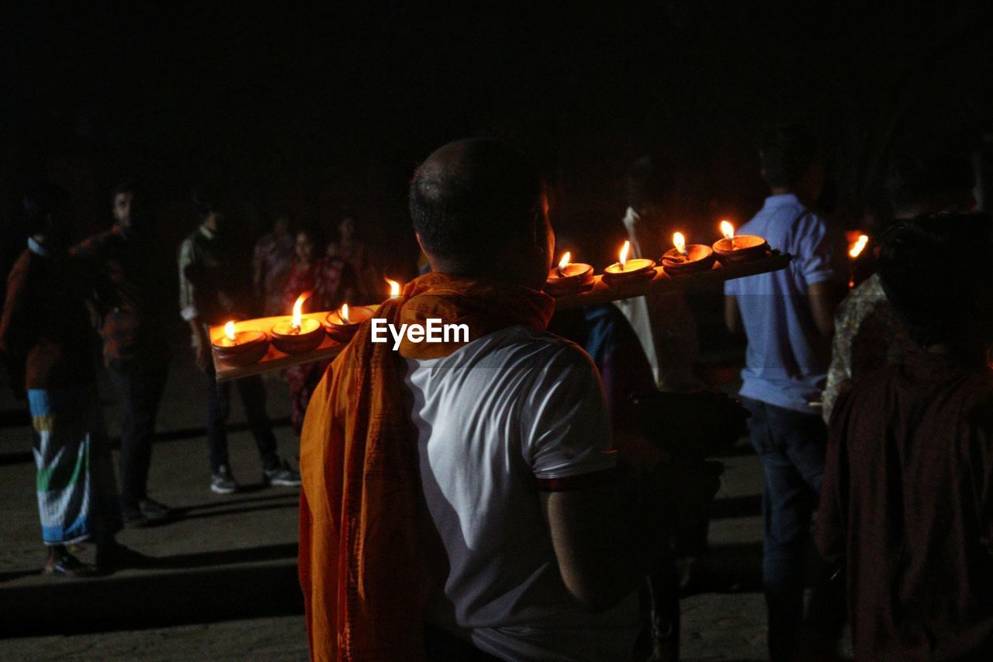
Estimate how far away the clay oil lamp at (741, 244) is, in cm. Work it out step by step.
Endpoints: (711, 247), (770, 247)
Physical size ≈ 15.4 cm
Size in pixels = 770 - 711 = 59 px
Focal length ≈ 1010 px
Depth = focal length × physical size / size in pixels = 1010 × 15.4 / 59 = 263.6 cm
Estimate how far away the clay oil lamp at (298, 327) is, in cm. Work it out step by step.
Endpoints: (310, 293), (271, 341)
Physical size ≈ 14.6 cm
Size in pixels = √((310 - 271)² + (341 - 293)²) = 62 px
Depth = focal length × physical size / size in pixels = 1010 × 14.6 / 62 = 237.8 cm
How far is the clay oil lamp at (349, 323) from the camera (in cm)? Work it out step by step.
Endpoints: (325, 317), (371, 317)
Physical size ≈ 11.1 cm
Size in pixels = 371 - 325 = 46 px
Depth = focal length × physical size / size in pixels = 1010 × 11.1 / 46 = 243.7 cm
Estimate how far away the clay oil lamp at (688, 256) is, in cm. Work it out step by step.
Endpoints: (661, 257), (715, 257)
Physical size ≈ 14.2 cm
Size in pixels = 715 - 661 = 54 px
Depth = focal length × physical size / size in pixels = 1010 × 14.2 / 54 = 265.6 cm
